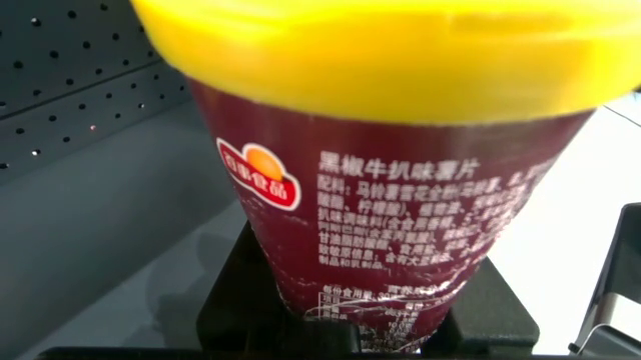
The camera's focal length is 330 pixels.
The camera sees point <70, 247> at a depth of 10 inches.
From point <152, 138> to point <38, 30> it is 5 inches.
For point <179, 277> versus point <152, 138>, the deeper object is point <152, 138>.
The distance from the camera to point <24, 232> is 10 inches.
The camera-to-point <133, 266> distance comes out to 10 inches.
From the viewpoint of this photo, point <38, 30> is 10 inches away.
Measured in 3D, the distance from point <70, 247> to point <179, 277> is 3 inches.
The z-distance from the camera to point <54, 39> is 10 inches.
